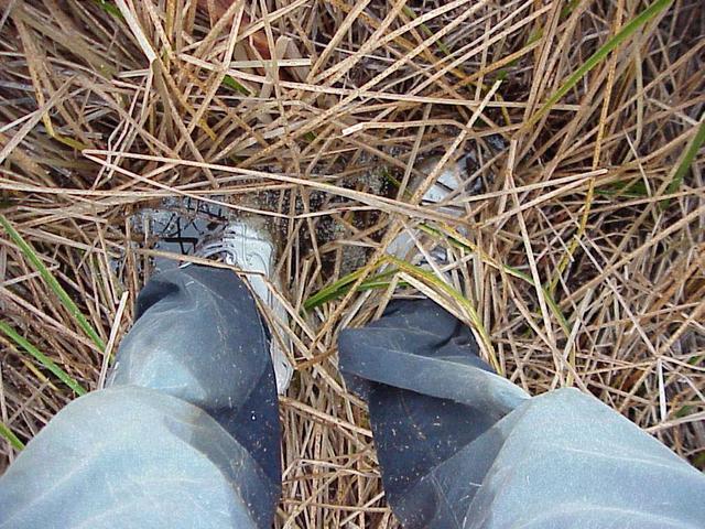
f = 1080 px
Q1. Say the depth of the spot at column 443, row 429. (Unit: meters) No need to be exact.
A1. 1.2 meters

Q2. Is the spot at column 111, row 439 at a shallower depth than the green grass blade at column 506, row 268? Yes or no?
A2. Yes

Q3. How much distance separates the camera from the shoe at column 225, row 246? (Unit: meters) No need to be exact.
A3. 1.4 meters

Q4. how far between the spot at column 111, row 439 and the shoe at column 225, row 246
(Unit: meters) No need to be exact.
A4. 0.4 meters

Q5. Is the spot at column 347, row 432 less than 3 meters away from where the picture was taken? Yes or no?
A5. Yes

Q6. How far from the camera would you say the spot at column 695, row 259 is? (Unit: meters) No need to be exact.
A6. 1.3 meters

